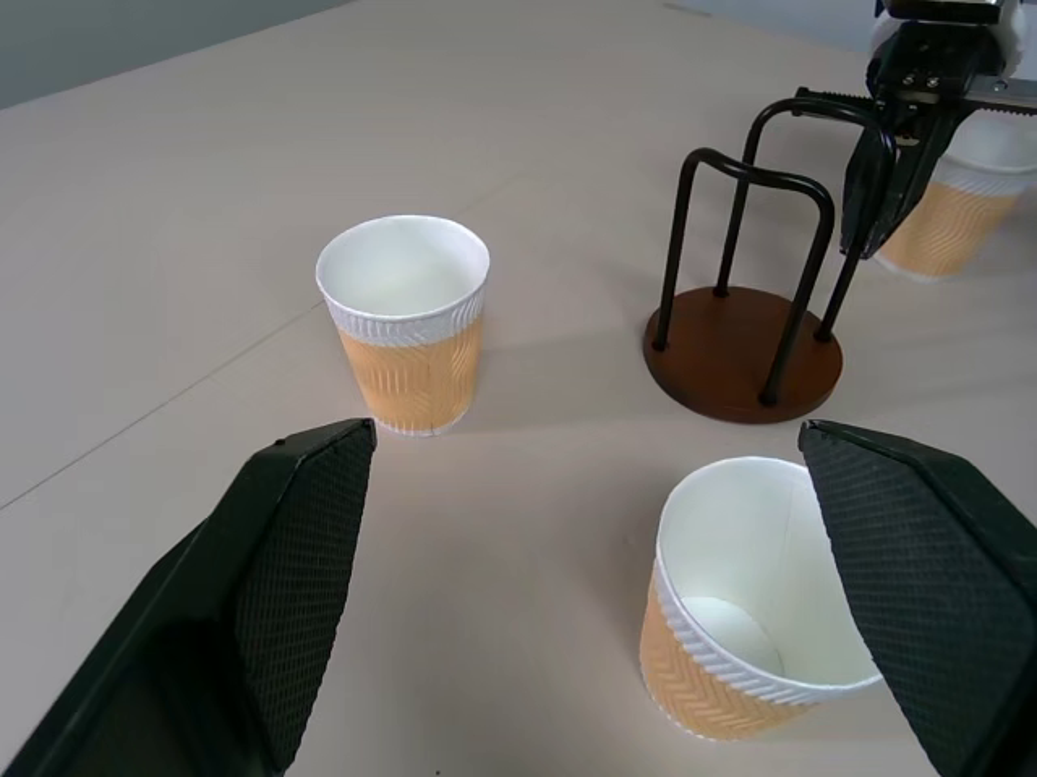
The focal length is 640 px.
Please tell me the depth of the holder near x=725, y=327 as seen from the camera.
36.0 cm
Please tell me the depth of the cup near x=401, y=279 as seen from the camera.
29.9 cm
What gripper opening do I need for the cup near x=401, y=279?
6.0 cm
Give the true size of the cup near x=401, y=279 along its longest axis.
10.1 cm
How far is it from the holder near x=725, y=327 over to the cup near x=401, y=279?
18.3 cm
